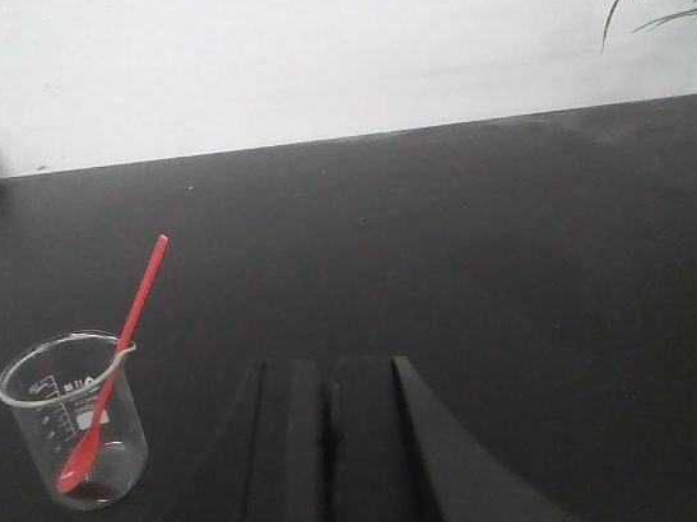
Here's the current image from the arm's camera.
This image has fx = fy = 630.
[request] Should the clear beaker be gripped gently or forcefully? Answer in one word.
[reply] Gently
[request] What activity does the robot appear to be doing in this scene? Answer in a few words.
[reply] Possibly stirring or moving a spoon
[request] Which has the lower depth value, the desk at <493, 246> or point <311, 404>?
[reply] Point <311, 404>.
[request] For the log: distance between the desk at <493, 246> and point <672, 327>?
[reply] 6.4 in.
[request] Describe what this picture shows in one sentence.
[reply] A clear glass beaker with a red spoon in it stands at the left of a dark, mostly empty surface, with a white wall behind and blurry dark gripper fingers at the bottom.
